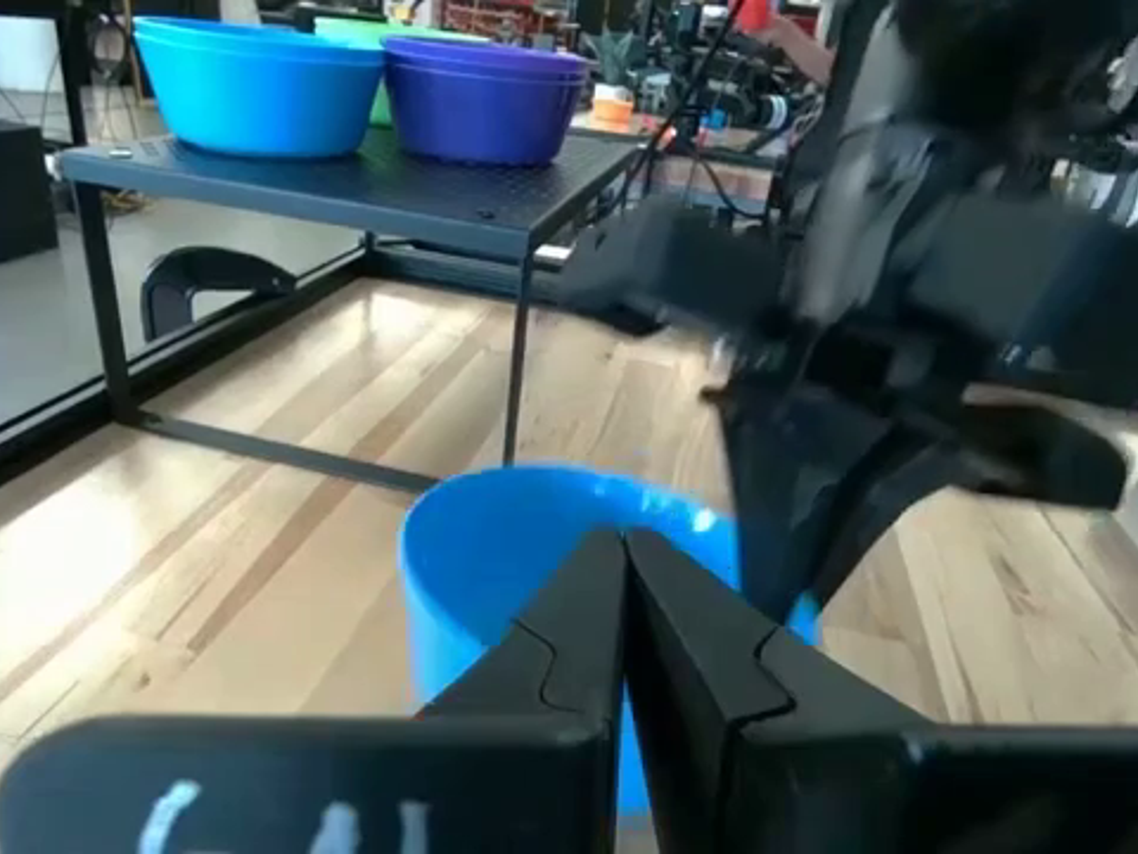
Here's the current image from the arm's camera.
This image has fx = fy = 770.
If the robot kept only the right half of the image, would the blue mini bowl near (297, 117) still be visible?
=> No
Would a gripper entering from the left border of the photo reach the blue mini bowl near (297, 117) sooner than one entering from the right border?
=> Yes
